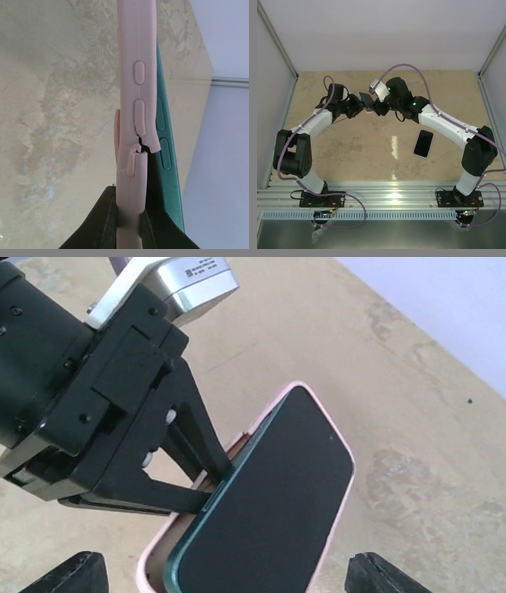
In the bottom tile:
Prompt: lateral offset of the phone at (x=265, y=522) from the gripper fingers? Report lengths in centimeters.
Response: About 1.7cm right, I think.

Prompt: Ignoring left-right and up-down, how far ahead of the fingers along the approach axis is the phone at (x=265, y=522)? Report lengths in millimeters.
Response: 79mm ahead.

